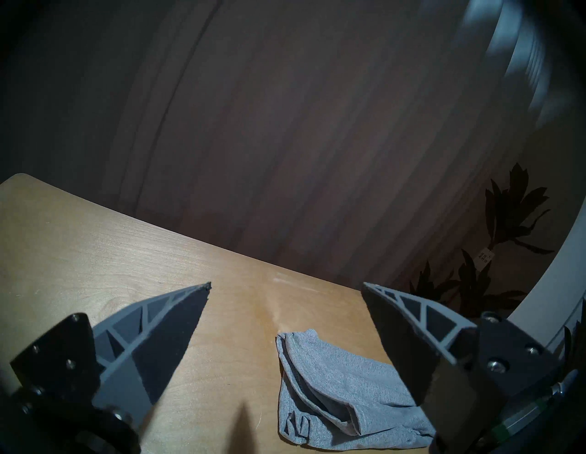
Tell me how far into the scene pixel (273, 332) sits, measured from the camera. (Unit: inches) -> 12.1 inches
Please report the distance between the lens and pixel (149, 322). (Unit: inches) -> 2.8 inches
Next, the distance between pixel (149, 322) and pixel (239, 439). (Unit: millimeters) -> 191 millimeters
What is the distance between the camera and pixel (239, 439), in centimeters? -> 17.0 centimeters
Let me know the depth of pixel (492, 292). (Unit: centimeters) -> 103.9 centimeters
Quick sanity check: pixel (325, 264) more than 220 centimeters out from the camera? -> No
